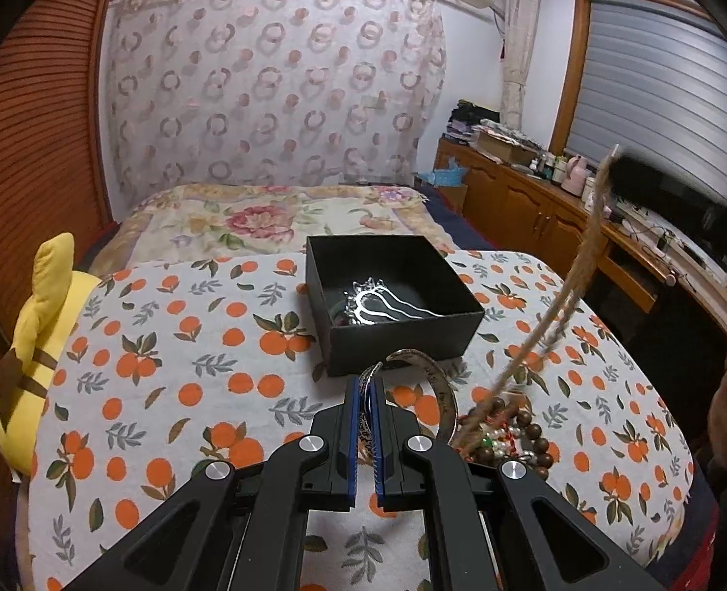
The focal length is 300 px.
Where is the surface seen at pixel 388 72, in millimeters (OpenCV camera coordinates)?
(172, -1534, 1657)

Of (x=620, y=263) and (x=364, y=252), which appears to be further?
(x=620, y=263)

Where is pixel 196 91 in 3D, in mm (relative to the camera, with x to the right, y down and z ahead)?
(-1045, -1299, 1364)

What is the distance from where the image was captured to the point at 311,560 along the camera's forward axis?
0.121 m

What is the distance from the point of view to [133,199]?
1.601 meters

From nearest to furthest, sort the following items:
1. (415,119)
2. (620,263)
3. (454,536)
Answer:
(454,536) → (620,263) → (415,119)

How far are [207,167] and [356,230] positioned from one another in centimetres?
135.4

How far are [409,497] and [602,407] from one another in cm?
30.5

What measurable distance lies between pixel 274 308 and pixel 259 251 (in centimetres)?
64.9

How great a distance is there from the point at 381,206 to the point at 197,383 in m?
1.202

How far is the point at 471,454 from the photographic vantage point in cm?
18.4

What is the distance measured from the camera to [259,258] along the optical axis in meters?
0.349

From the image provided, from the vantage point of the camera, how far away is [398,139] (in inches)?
78.40

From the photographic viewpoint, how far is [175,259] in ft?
2.505

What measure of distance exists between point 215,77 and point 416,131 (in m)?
1.459

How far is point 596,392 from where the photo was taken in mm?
249

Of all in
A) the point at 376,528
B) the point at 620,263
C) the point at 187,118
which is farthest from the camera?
the point at 187,118

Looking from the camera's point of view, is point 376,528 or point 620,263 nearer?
point 376,528

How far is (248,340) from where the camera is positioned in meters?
0.249

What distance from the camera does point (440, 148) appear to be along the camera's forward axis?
2.117m

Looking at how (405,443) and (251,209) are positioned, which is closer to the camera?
(405,443)

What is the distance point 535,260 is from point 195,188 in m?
1.331

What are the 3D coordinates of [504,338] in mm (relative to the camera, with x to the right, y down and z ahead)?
(152, 45, 299)
